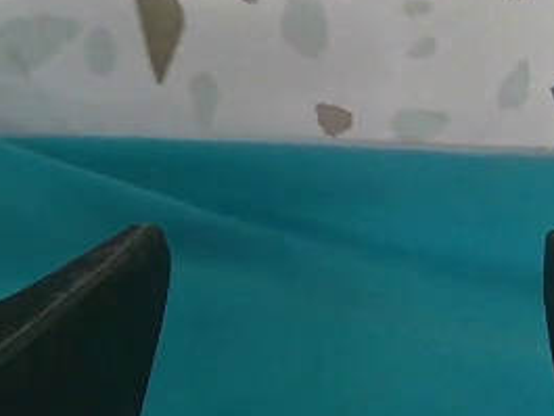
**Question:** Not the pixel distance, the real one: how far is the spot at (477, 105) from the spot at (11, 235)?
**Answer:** They're about 12.9 cm apart.

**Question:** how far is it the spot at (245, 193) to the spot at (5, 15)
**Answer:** 7.3 cm or so.

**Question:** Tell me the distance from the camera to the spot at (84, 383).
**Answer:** Approximately 11.5 cm.

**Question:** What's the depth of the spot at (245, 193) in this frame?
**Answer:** I'd estimate 22.1 cm.

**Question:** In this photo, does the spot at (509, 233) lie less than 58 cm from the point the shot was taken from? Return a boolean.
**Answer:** true

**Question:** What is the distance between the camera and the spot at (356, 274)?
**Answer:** 23.4 cm or so.

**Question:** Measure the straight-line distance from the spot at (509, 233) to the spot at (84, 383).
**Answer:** My estimate is 15.7 cm.

